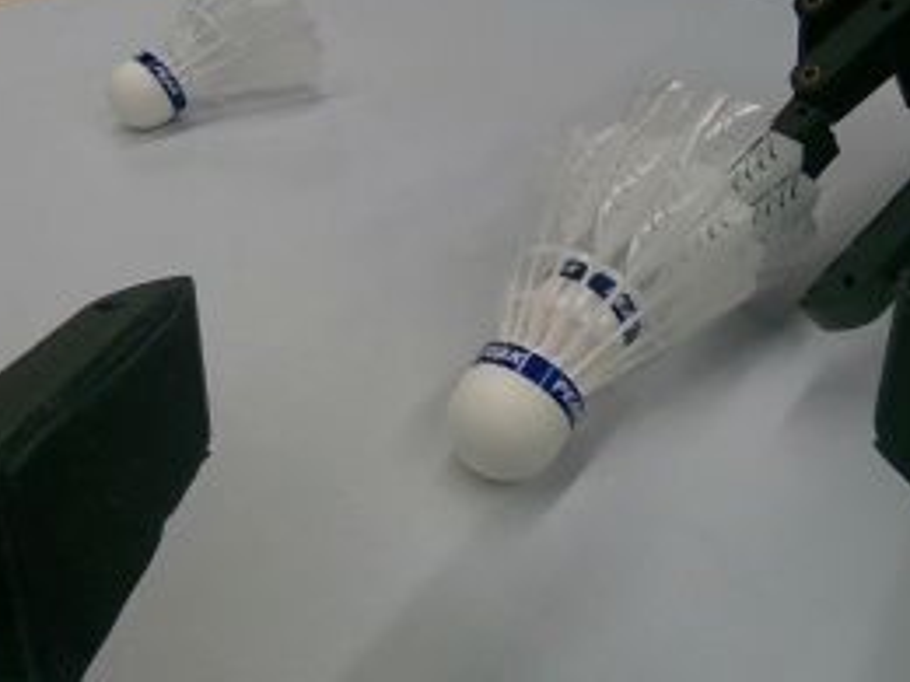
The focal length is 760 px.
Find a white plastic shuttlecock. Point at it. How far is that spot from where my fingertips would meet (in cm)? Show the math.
Where the fingertips would meet: at (528, 312), depth: about 11.4 cm
White plastic shuttlecock: at (677, 197), depth: about 17.0 cm
Forward = object depth - fingertip depth = 17.0 - 11.4 = 5.6 cm
Right of the fingertips: about 3.8 cm
Down from the fingertips: about -2.2 cm
Total distance = sqrt(forward^2 + right^2 + down^2) = sqrt(5.6^2 + 3.8^2 + (-2.2)^2) = 7.1 cm
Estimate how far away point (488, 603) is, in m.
0.144
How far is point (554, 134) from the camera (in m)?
0.303
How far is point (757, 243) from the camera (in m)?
0.178
